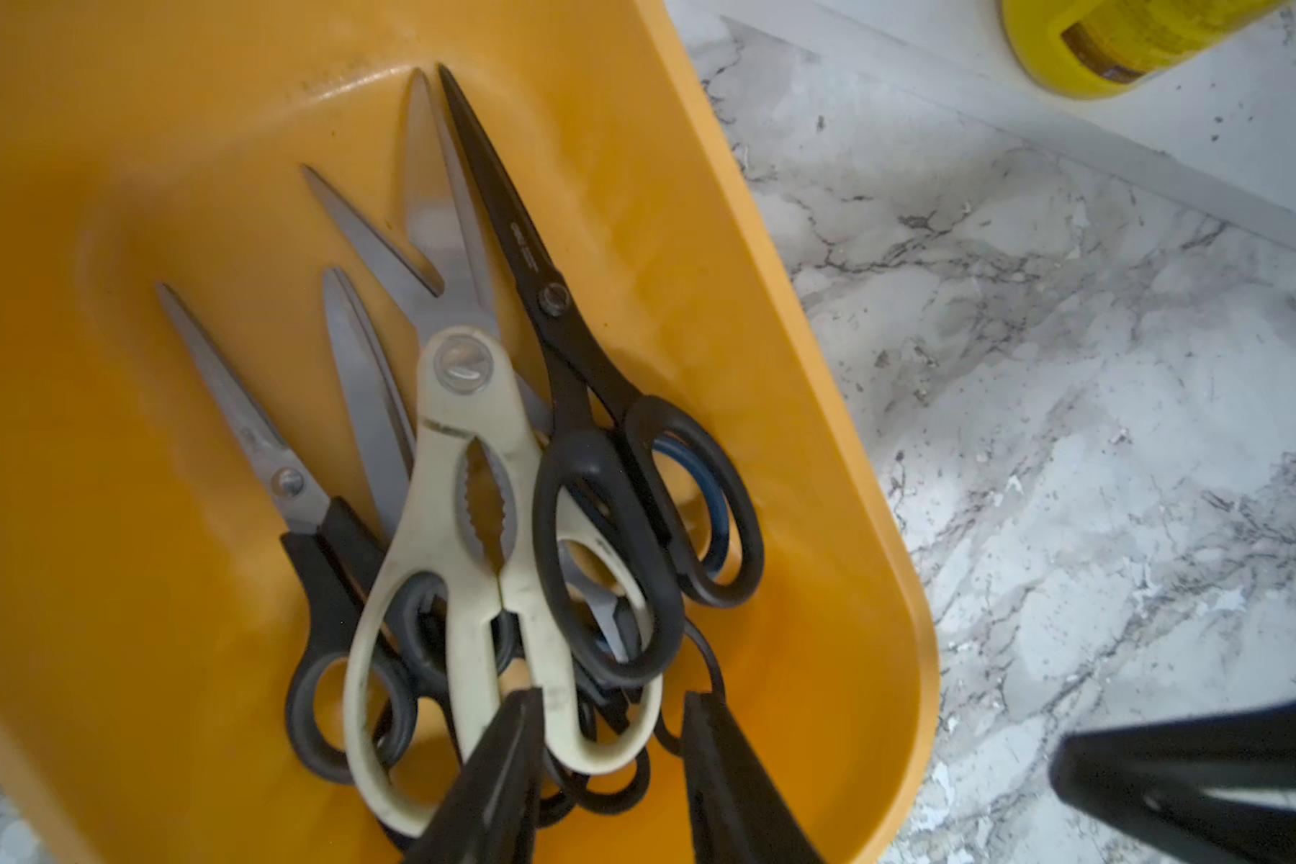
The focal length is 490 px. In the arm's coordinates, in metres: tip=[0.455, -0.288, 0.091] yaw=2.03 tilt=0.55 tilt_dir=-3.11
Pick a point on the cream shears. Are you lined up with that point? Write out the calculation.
Cream shears: pixel (468, 420)
Spot straight below the gripper: (600, 688)
Gap right in the picture ≈ -0.028 m
Gap up in the picture ≈ 0.055 m
Picture right, in the arm's axes = (cos(yaw), sin(yaw)) = (cos(2.03), sin(2.03)) = (-0.443, 0.896)
Picture up, in the arm's axes = (-sin(yaw), cos(yaw)) = (-0.896, -0.443)
Move = gap right * picture right + gap up * picture up = -0.028 * (-0.443, 0.896) + 0.055 * (-0.896, -0.443) = (-0.037, -0.049) m
Goal = tip + move = (0.455, -0.288) + (-0.037, -0.049) = (0.418, -0.337) m
Distance to move = sqrt((-0.037)^2 + (-0.049)^2) = 0.061 m
Lined up (within 0.02 m)? 0.061 >= 0.02, so no
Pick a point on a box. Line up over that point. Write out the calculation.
Box: pixel (774, 314)
Spot straight below the gripper: (600, 688)
Gap right in the picture ≈ 0.035 m
Gap up in the picture ≈ 0.076 m
Picture right, in the arm's axes = (cos(yaw), sin(yaw)) = (cos(2.03), sin(2.03)) = (-0.443, 0.896)
Picture up, in the arm's axes = (-sin(yaw), cos(yaw)) = (-0.896, -0.443)
Move = gap right * picture right + gap up * picture up = 0.035 * (-0.443, 0.896) + 0.076 * (-0.896, -0.443) = (-0.084, -0.002) m
Goal = tip + move = (0.455, -0.288) + (-0.084, -0.002) = (0.371, -0.290) m
Distance to move = sqrt((-0.084)^2 + (-0.002)^2) = 0.084 m
Lined up before moving (within 0.02 m)? 0.084 >= 0.02, so no
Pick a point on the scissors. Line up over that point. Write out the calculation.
Scissors: pixel (360, 373)
Spot straight below the gripper: (600, 688)
Gap right in the picture ≈ -0.060 m
Gap up in the picture ≈ 0.070 m
Picture right, in the arm's axes = (cos(yaw), sin(yaw)) = (cos(2.03), sin(2.03)) = (-0.443, 0.896)
Picture up, in the arm's axes = (-sin(yaw), cos(yaw)) = (-0.896, -0.443)
Move = gap right * picture right + gap up * picture up = -0.060 * (-0.443, 0.896) + 0.070 * (-0.896, -0.443) = (-0.036, -0.085) m
Goal = tip + move = (0.455, -0.288) + (-0.036, -0.085) = (0.419, -0.373) m
Distance to move = sqrt((-0.036)^2 + (-0.085)^2) = 0.092 m
Lined up before moving (within 0.02 m)? 0.092 >= 0.02, so no
